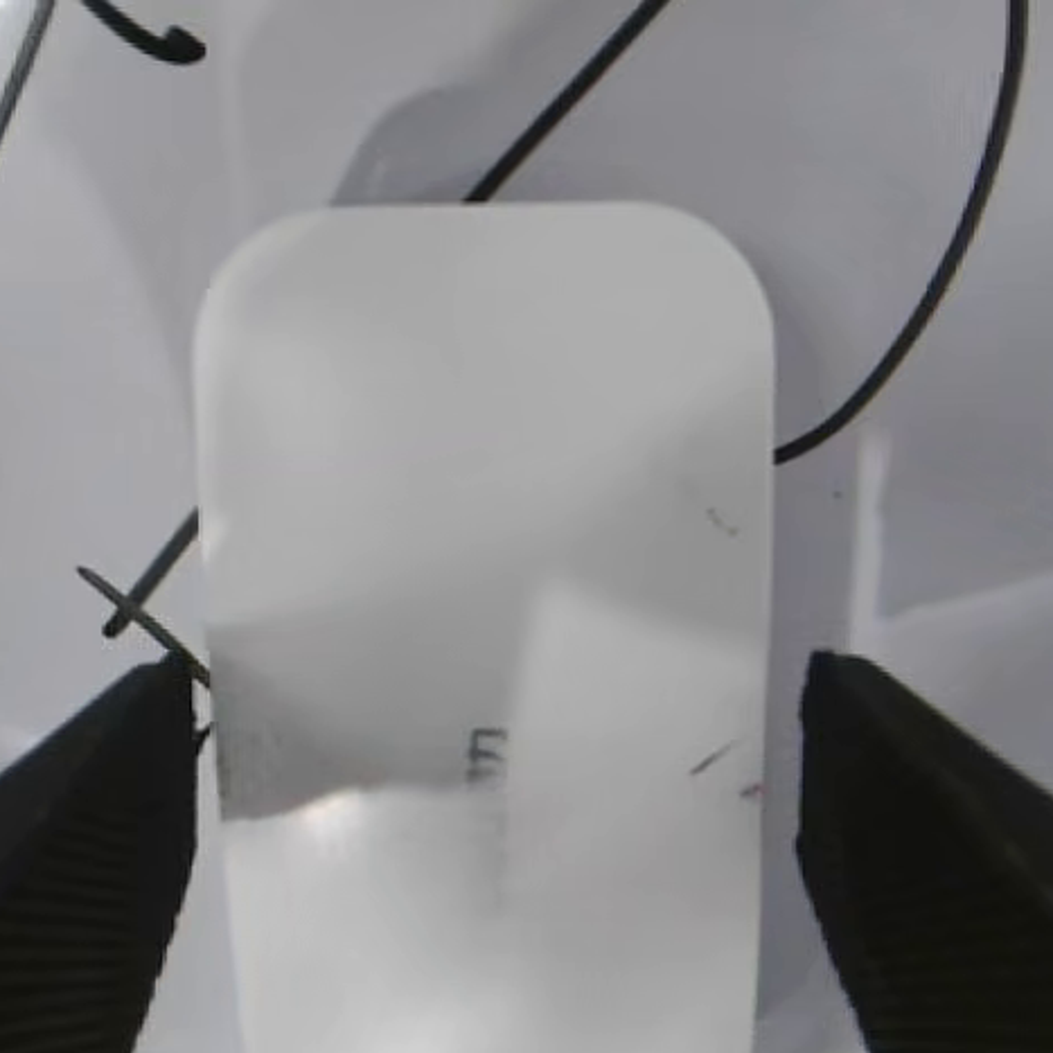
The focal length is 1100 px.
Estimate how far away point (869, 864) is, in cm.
10.2
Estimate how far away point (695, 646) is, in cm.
11.7
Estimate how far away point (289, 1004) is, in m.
0.13
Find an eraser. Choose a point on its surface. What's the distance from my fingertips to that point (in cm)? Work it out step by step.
Where the fingertips would meet: at (492, 732), depth ≈ 12.1 cm
Eraser: at (488, 452), depth ≈ 11.3 cm
Forward = object depth - fingertip depth = 11.3 - 12.1 = -0.8 cm
Right of the fingertips ≈ 0.0 cm
Down from the fingertips ≈ -3.0 cm
Straight-line distance = √(forward² + right² + down²) = √((-0.8)² + 0.0² + (-3.0)²) = 3.1 cm
